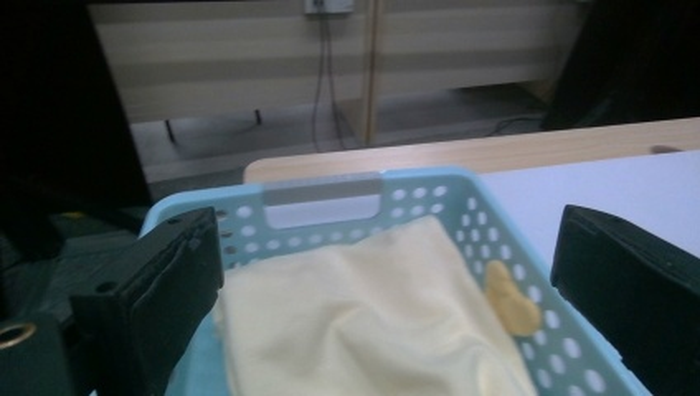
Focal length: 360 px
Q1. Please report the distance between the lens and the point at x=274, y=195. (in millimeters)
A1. 234

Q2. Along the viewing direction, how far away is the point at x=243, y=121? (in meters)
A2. 1.762

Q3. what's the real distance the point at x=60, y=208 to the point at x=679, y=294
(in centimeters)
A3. 133.2

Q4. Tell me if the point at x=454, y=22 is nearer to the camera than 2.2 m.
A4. yes

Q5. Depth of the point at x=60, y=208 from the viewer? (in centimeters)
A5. 103.9

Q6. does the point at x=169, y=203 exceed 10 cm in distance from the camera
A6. yes

